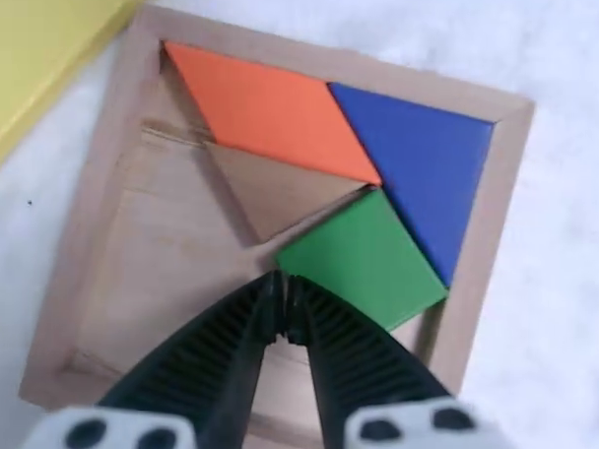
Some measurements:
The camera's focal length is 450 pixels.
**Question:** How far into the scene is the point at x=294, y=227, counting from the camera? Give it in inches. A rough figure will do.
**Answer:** 5 inches.

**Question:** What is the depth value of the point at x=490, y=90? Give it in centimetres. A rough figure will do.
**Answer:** Approximately 13 centimetres.

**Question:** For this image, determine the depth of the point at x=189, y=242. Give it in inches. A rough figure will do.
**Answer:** I'd say 5 inches.

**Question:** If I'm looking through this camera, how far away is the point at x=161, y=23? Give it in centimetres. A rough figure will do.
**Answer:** Somewhere near 13 centimetres.

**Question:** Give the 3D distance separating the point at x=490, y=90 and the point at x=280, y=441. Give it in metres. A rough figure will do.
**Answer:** Close to 0.12 metres.

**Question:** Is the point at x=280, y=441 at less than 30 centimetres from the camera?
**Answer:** yes

